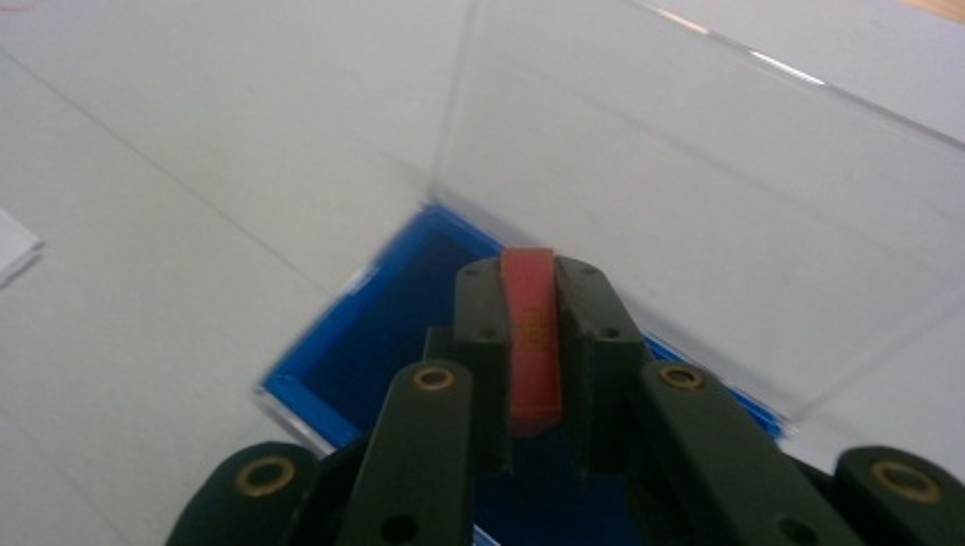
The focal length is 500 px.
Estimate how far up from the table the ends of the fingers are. 6.2 cm
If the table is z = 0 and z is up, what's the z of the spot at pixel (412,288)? 1.6 cm
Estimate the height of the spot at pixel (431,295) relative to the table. 1.6 cm
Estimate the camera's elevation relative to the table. 16.4 cm
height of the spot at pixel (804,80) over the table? 0.0 cm
